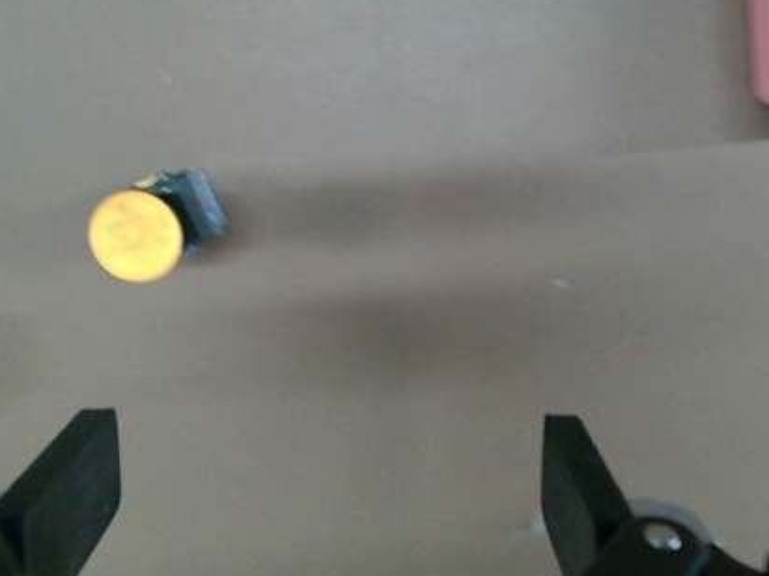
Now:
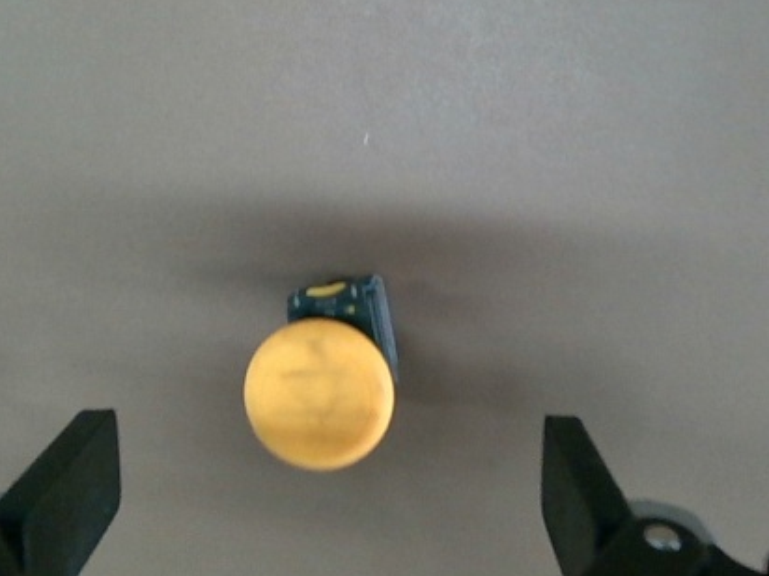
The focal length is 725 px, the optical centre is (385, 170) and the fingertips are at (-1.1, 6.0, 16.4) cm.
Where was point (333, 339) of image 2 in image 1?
[132, 201]
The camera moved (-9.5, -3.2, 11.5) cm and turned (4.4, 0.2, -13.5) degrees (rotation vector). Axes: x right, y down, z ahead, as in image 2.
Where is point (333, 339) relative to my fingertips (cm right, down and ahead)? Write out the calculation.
Same point in image 1: (132, 201)
Lens distortion: small
Without the rotation = (132, 201) rotated by (-4.4, -0.2, 13.5) degrees = (122, 196)
Shift in x = 122 − 333 = -211 px
Pixels from centre = 122 − 385 = -263 px
Depth = (focal length × move right − pixels from centre × move ahead) / shift = (725 × (-9.5) − (-263) × 11.5) / (-211) = (-6887.5 − (-3024.5)) / (-211) = -3863 / (-211) = 18.3 cm
Right of the camera = (x − centre x) × depth / focal length = (333 − 385) × 18.3 / 725 = -1.3 cm
Down from the camera = (y − centre y) × depth / focal length = (339 − 170) × 18.3 / 725 = 4.3 cm
From the fingertips = (right, down, depth) − fingertips = (-1.3, 4.3, 18.3) − (-1.1, 6.0, 16.4) = (-0.2, -1.7, 1.9) cm
Between the fingers? no
